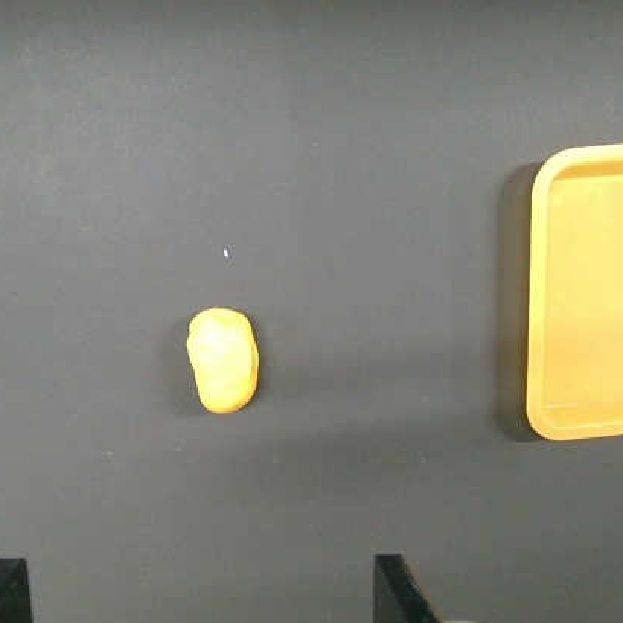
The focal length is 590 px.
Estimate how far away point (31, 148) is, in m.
0.506
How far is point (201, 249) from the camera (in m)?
0.534
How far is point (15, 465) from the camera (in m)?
0.566
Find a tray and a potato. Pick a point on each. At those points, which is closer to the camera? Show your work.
Tray: at (555, 419), depth ≈ 58.0 cm
Potato: at (224, 360), depth ≈ 50.2 cm
Compare the depths: 50.2 < 58.0
Closer: potato
